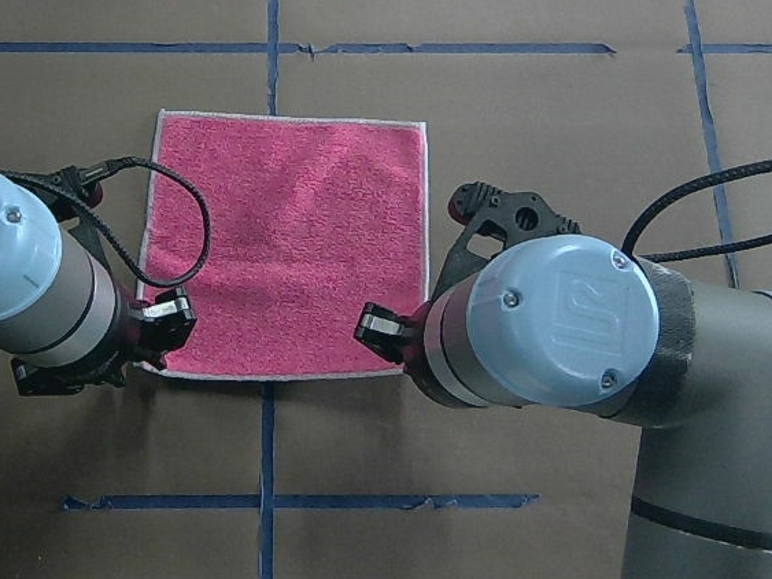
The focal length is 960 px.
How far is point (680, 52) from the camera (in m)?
0.897
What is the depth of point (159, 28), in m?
0.903
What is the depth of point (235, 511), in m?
0.755
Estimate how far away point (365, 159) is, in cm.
85.6
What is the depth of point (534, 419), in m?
0.781
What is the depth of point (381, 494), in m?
0.760
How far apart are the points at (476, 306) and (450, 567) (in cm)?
37.2
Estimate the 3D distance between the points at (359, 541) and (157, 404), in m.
0.194
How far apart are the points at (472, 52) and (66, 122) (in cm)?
38.0
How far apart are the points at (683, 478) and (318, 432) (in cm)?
37.0
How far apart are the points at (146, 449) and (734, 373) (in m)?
0.475
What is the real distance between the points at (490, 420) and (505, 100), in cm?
28.7
